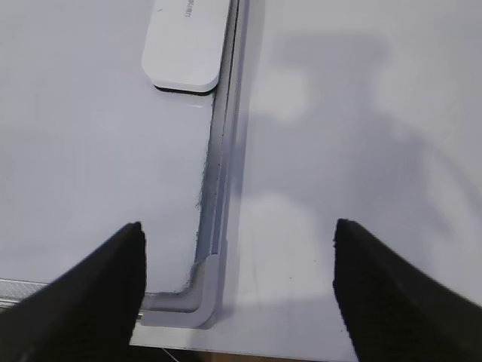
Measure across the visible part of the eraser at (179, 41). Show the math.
Actual size ≈ 6.4 cm
Opposite edges: (146, 37), (222, 48)
Size in the image = √((222 - 146)² + (48 - 37)²) = 77 px
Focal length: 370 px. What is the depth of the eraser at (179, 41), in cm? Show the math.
Distance = focal length × actual size / size in the image = 370 × 6.4 / 77 = 30.8 cm
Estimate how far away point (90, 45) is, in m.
0.327
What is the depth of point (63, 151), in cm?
29.0
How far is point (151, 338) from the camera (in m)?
0.251
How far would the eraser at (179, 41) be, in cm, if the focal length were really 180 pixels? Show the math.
Distance = focal length × actual size / size in the image = 180 × 6.4 / 77 = 15.0 cm
